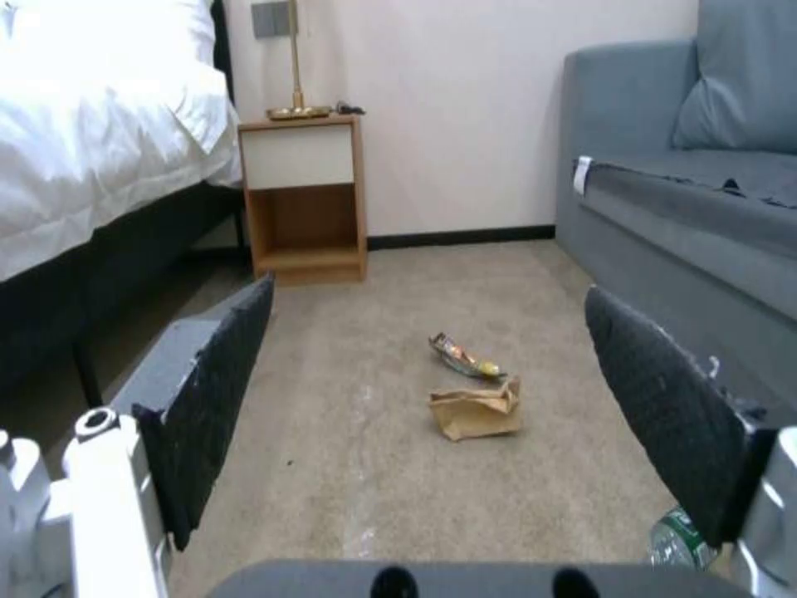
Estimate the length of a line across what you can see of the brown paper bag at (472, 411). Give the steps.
Physical span ≈ 16.3 cm
Endpoints: (435, 418), (518, 403)
Span in pixels = √((518 - 435)² + (418 - 403)²) = 84 px
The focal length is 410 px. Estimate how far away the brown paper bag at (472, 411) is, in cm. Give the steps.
Distance = focal length · physical span / span in pixels = 410 · 16.3 / 84 = 79.6 cm
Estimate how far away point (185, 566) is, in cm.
59.0
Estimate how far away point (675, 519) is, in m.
0.534
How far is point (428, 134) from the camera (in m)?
1.688
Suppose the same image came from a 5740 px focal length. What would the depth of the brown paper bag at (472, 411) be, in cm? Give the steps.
Distance = focal length · physical span / span in pixels = 5740 · 16.3 / 84 = 1113.8 cm
